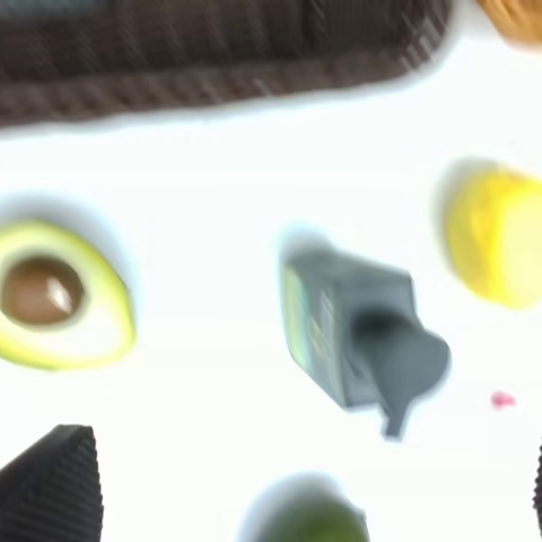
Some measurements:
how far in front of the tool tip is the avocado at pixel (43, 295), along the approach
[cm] approximately 17.3 centimetres
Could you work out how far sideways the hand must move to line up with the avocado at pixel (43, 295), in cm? left 11.5 centimetres
